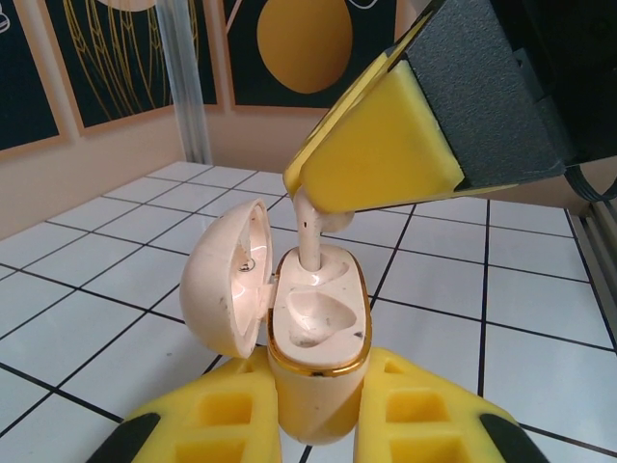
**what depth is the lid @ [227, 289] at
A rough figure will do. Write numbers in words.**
Seven centimetres

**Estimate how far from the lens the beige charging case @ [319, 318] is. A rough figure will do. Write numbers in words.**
Nine centimetres

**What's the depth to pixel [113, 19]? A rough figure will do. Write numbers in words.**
Sixty-one centimetres

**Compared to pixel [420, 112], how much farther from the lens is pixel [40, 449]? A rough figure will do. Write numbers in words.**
Sixteen centimetres

